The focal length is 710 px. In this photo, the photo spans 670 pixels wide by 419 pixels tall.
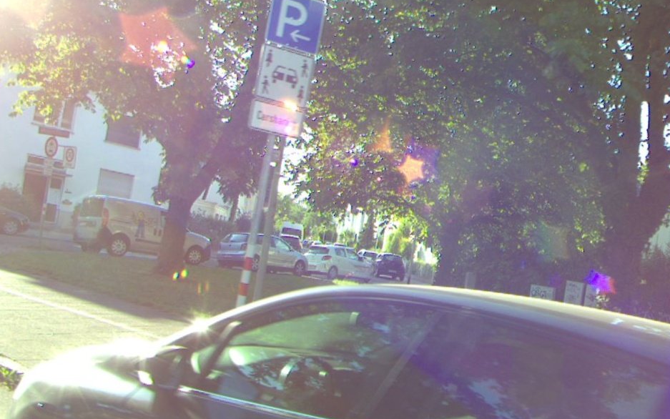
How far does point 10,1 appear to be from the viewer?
50.3 ft

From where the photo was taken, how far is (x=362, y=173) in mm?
20885

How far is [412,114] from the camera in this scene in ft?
61.3

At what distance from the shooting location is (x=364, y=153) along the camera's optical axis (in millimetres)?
21786

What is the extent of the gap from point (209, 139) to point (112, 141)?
20.8 meters

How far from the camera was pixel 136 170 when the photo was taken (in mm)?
38349

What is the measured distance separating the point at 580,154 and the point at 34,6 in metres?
10.2

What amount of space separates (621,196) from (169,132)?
10.7m

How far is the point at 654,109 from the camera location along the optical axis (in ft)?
34.5

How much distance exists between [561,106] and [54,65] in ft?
37.0

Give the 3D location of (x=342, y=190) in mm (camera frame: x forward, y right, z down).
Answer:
(24048, 331, -613)

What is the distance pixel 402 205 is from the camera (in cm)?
2353

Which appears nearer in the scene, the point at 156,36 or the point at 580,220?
the point at 156,36

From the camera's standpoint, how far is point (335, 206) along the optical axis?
2481cm

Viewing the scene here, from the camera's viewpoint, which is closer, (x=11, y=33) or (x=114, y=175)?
(x=11, y=33)

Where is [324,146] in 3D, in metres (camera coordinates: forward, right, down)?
(24.07, -0.23, -2.01)

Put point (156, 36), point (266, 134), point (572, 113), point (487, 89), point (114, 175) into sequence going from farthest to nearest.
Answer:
point (114, 175) > point (156, 36) > point (487, 89) > point (572, 113) > point (266, 134)

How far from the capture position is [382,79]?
10.7 metres

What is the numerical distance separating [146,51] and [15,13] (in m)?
2.43

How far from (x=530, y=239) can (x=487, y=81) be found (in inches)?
704

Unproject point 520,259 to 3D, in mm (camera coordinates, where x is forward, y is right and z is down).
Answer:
(31855, 8600, 2233)

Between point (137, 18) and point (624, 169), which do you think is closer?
point (624, 169)

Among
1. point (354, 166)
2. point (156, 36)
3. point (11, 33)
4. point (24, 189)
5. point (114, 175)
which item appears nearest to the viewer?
point (156, 36)
